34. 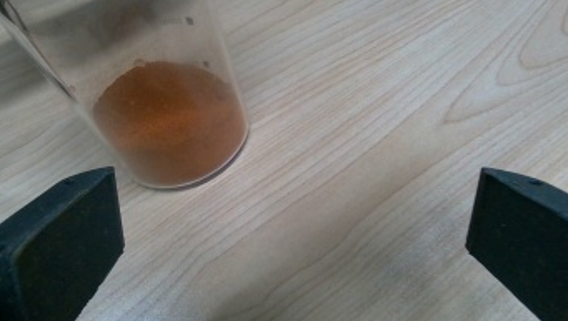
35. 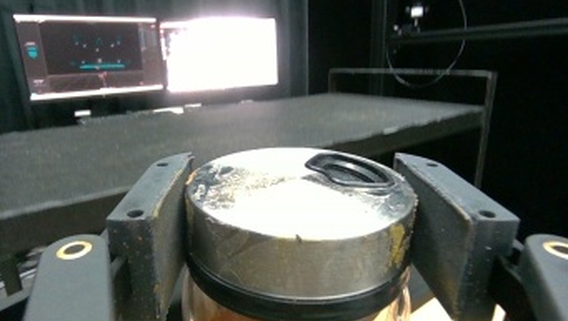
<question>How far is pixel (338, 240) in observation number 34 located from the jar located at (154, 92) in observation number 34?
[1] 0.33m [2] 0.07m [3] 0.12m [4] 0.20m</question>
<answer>[2]</answer>
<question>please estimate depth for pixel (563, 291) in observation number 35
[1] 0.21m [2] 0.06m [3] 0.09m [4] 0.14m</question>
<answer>[2]</answer>
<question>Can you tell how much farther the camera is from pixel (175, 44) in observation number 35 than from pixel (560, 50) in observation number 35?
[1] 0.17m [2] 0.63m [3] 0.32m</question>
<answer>[2]</answer>
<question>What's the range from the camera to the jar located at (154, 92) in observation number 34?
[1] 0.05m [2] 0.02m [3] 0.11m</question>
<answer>[3]</answer>
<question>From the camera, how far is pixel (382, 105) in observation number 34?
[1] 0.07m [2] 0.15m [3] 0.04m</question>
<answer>[2]</answer>
